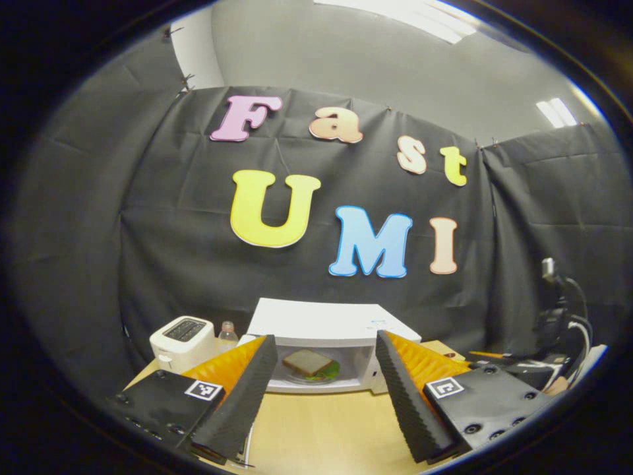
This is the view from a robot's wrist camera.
How far off is the white microwave at (323, 319) from whoever took this picture? A rough figure will do. Say it as you would aloud. Answer: five hundred thirty-two millimetres
Find which of the sandwich at (306, 361) and pixel (337, 210) lies farther from the camera. Answer: pixel (337, 210)
distance from camera to the small bottle at (226, 330)? A rough figure will do. Say it as you would aloud. Answer: four hundred ninety-seven millimetres
